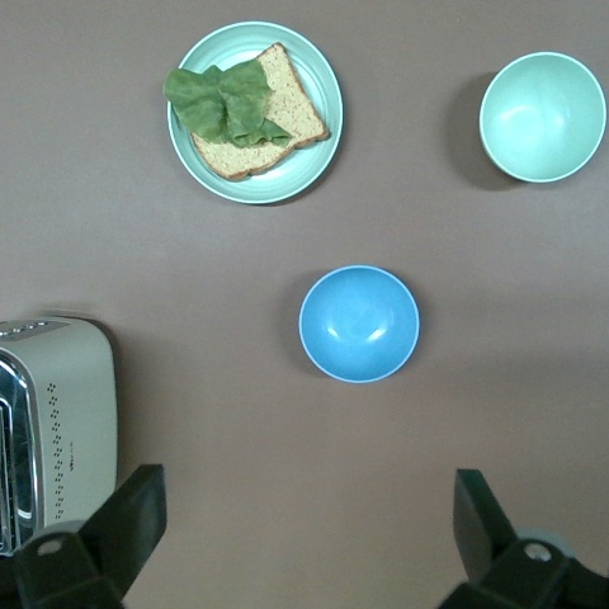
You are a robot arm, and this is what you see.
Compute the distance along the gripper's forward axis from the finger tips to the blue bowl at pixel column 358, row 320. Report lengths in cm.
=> 43 centimeters.
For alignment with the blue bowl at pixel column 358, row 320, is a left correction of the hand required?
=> No.
